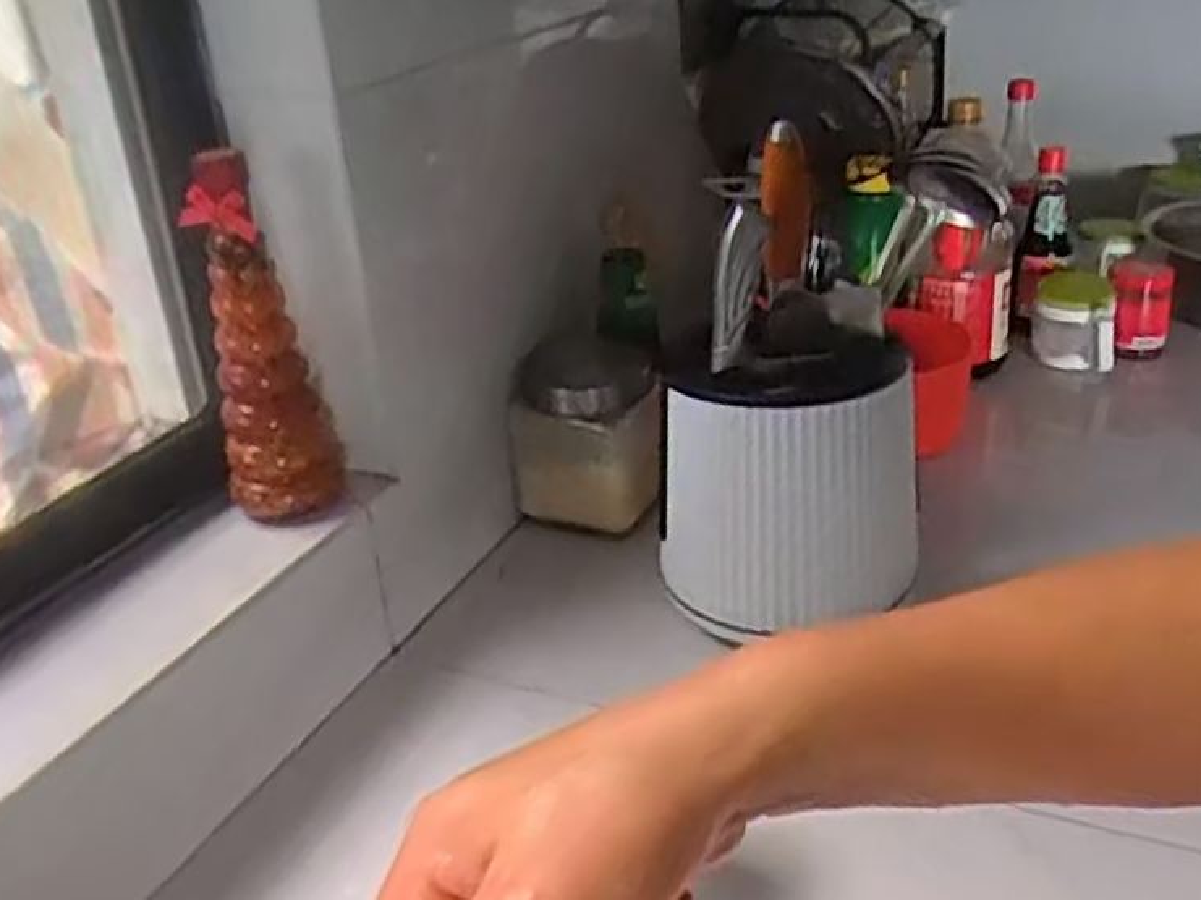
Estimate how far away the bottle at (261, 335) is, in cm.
75.5
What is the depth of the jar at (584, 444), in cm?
97.7
